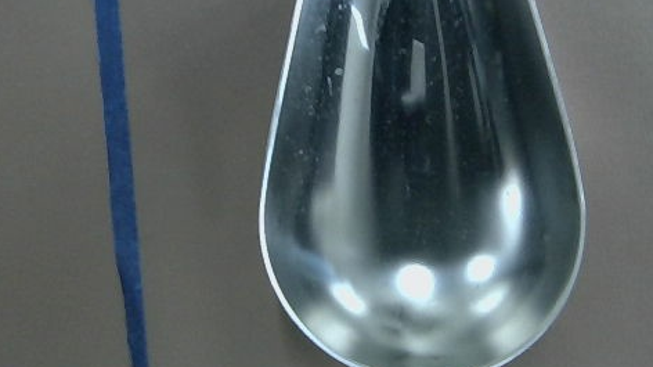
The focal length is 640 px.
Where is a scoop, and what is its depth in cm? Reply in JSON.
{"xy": [424, 212], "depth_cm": 21.6}
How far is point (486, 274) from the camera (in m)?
0.211
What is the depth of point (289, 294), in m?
0.204
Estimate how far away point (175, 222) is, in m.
0.243
